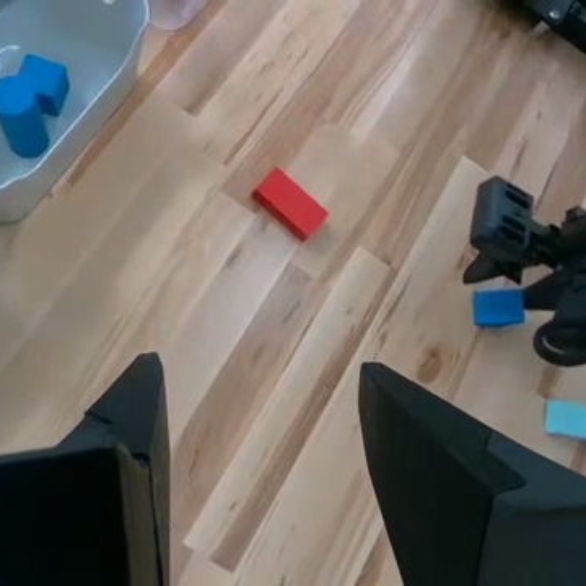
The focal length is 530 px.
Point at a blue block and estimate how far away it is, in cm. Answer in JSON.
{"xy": [12, 95], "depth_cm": 35.7}
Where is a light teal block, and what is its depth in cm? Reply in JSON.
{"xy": [575, 420], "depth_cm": 45.9}
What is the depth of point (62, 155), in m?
0.384
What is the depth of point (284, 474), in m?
0.404
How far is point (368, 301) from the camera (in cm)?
44.9
